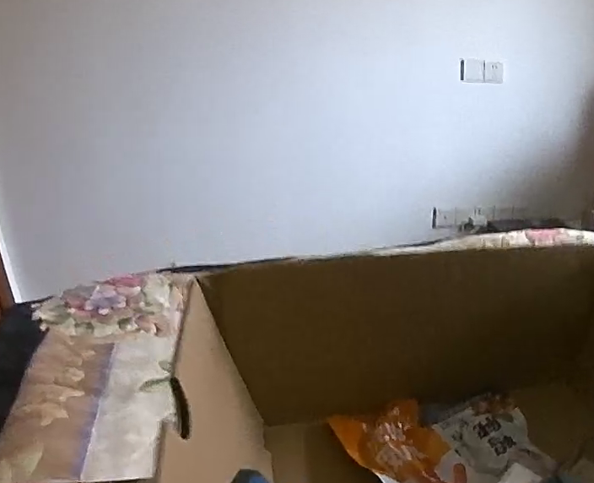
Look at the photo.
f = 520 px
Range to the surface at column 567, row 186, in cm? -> That's 201 centimeters.
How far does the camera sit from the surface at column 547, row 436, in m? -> About 0.32 meters from the camera.
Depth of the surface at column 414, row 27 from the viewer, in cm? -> That's 176 centimeters.
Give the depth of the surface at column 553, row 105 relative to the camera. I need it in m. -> Looks like 1.88 meters.
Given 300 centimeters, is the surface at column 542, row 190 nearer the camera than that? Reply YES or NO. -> YES.
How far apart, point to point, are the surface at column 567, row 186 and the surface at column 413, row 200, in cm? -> About 70 centimeters, straight-line.
